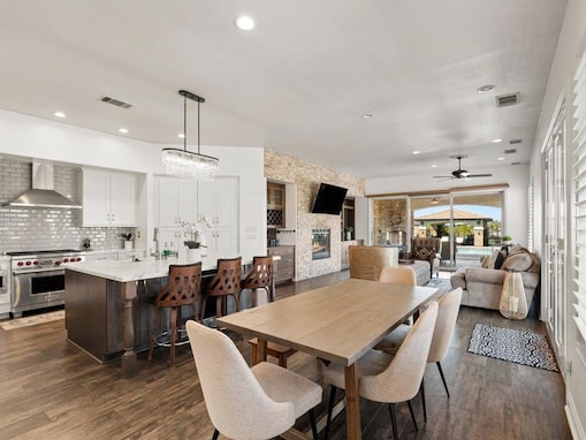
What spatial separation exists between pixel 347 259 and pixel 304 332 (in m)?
7.93

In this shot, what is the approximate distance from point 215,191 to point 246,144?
1072 mm

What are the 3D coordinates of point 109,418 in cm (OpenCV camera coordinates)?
(-126, 137, 220)

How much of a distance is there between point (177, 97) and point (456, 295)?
11.5 feet

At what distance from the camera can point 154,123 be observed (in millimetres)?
4713

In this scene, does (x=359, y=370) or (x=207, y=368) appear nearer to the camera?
(x=207, y=368)

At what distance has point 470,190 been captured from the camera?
8.50 metres

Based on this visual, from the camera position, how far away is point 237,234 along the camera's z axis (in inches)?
239

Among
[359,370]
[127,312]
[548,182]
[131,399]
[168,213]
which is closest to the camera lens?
[359,370]

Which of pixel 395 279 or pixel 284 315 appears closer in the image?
pixel 284 315

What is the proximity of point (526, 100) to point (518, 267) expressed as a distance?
89.7 inches

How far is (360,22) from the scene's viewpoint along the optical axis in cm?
238

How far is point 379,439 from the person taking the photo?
1.95m

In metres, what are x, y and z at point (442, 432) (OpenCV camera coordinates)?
(0.96, 1.36, 2.01)

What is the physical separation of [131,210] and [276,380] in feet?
17.2

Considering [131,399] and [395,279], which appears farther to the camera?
[395,279]

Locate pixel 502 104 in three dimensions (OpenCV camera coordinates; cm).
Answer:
(255, -140, 386)

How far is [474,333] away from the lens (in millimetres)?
3846

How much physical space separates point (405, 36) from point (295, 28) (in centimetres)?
88

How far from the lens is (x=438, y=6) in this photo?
220 cm

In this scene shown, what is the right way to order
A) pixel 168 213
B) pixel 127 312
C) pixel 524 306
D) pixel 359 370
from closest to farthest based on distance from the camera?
pixel 359 370 → pixel 127 312 → pixel 524 306 → pixel 168 213

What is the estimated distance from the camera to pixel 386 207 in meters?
10.1

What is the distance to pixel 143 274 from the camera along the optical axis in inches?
117
